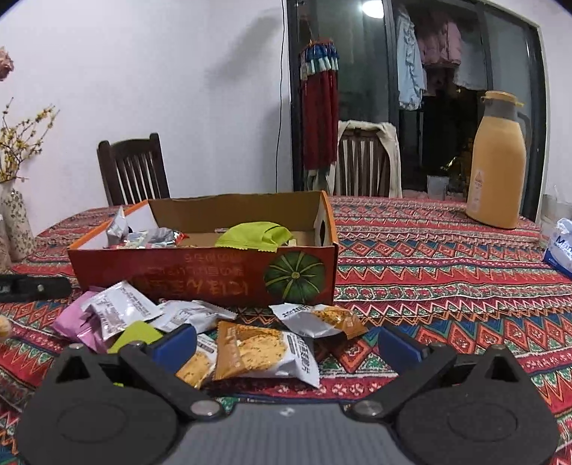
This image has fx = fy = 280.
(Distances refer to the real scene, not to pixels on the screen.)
<question>need distance the spot at (80, 362) to the spot at (148, 67)
No need to be exact.</question>
<answer>It comes to 1454 millimetres.</answer>
<question>From this vantage point, how far off is the orange-and-white cracker packet at (261, 352)? No need to be exact.</question>
<answer>Its depth is about 180 millimetres.</answer>
<question>Depth reading at the spot at (297, 273)? No need to be exact.</question>
<answer>It's 257 millimetres away.</answer>
<question>Find the depth of the spot at (390, 269). No need to be exact.</question>
<answer>Approximately 345 millimetres.</answer>
<question>Which sits in front relative to the camera, the spot at (171, 180) or the spot at (122, 394)?</question>
<answer>The spot at (122, 394), it seems.</answer>
<question>Is the spot at (80, 362) less than 30 millimetres out from the lens?</question>
<answer>No.</answer>
